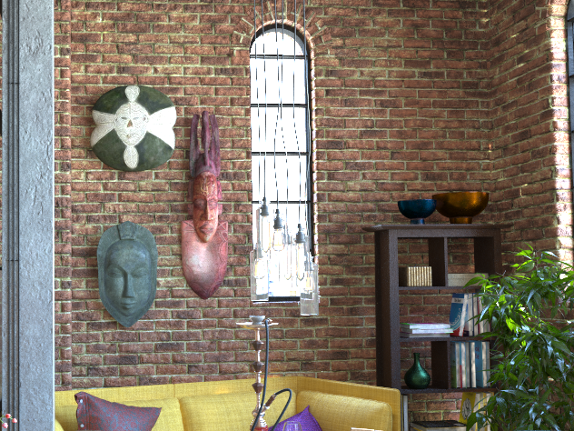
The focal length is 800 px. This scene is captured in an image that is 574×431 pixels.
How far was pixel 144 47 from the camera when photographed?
4894 millimetres

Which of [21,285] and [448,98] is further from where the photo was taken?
[448,98]

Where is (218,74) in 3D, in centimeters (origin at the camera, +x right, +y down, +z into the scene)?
(-43, -88, 500)

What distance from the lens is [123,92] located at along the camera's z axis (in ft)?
15.5

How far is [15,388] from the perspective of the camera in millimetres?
3117

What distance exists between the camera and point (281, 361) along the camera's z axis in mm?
4966

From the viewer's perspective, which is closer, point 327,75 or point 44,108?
point 44,108

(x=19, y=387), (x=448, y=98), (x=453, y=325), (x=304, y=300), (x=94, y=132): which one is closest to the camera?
(x=19, y=387)

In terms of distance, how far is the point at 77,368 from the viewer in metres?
4.63

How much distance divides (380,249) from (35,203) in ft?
8.06

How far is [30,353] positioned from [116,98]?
2.00 metres

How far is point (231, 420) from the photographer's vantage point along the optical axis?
4.49 meters

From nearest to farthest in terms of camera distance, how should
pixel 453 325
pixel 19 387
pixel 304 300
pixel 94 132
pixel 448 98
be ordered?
pixel 19 387 → pixel 304 300 → pixel 94 132 → pixel 453 325 → pixel 448 98

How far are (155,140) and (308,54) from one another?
1193mm

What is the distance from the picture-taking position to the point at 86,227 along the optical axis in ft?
15.5

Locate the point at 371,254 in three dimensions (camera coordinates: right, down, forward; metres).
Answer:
(0.52, 0.24, 5.17)

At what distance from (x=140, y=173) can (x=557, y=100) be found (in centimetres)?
241

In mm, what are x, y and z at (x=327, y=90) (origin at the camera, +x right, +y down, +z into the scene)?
(244, -786, 5173)

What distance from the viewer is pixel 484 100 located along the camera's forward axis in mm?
5455

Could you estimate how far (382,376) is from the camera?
500 centimetres

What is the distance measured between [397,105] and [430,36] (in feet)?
1.65

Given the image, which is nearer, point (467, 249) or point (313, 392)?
point (313, 392)

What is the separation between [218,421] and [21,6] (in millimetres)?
2469
